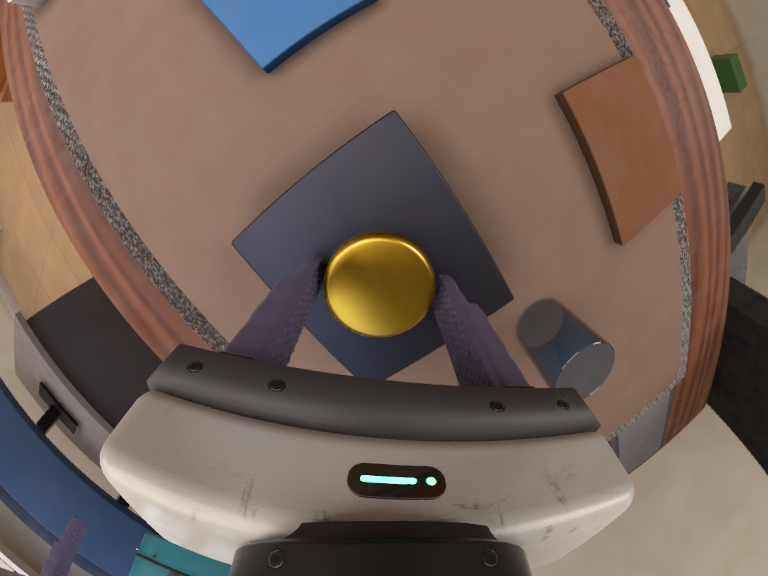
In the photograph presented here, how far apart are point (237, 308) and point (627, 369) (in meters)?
0.563

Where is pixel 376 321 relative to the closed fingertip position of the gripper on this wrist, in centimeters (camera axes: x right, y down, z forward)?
(-0.1, 2.6, -2.0)

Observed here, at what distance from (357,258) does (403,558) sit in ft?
0.504

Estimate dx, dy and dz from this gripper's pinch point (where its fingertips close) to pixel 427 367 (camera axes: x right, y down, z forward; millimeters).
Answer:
(53, 94, 116)

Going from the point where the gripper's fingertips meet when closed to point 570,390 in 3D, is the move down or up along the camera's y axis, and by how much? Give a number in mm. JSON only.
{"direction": "down", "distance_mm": 39}

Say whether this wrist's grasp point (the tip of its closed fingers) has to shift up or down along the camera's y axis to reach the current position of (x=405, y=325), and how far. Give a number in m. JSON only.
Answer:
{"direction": "down", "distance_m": 0.029}

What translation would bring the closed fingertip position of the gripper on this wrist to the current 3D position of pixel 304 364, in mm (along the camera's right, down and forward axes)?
(-85, 90, 109)

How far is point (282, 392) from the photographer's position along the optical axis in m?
0.067

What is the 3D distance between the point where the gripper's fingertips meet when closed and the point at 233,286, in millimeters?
165

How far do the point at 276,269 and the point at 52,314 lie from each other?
120.7 centimetres

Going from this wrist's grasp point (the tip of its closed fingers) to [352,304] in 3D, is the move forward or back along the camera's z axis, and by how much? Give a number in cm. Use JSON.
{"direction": "back", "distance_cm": 2.5}

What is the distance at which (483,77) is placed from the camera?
20.7 centimetres

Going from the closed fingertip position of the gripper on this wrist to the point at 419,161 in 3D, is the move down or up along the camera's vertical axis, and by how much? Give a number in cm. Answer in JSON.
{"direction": "up", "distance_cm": 7.8}

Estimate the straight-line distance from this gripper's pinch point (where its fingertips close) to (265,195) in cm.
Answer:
13.4

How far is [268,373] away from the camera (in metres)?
0.072

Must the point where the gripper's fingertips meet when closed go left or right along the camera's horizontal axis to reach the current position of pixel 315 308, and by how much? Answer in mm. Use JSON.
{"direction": "left", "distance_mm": 48}

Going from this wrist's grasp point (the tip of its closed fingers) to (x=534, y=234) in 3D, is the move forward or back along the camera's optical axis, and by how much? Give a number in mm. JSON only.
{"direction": "forward", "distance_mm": 59}

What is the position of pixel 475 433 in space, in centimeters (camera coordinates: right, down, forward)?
(2.2, 3.5, 6.3)

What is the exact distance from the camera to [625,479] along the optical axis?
1.80 inches

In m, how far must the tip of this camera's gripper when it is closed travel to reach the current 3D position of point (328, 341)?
0.068
